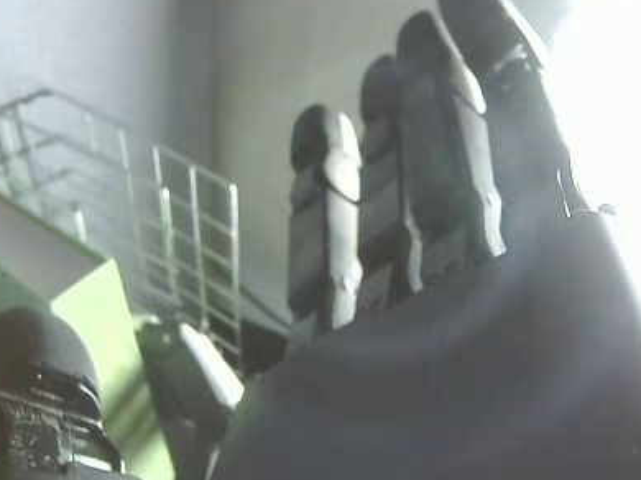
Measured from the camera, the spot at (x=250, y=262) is 60 cm away.
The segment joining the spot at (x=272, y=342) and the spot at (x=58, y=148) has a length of 35 cm.
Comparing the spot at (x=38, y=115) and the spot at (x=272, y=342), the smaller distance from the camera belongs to the spot at (x=38, y=115).
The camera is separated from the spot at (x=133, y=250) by 48 cm.
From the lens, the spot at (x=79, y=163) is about 39 cm away.
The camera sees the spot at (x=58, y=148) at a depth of 37 cm.
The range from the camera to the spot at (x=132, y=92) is 41 cm.
